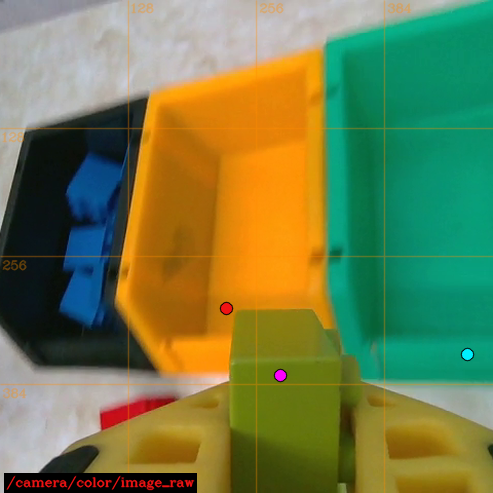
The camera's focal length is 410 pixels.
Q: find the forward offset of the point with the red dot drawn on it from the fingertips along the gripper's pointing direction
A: 6.7in
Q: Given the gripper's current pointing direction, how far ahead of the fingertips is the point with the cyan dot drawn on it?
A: 3.0in
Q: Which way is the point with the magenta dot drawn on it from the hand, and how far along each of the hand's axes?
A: left: 0.0in, up: 1.0in, back: 0.7in
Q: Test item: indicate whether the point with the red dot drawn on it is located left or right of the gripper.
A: left
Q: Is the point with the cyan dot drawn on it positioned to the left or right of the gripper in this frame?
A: right
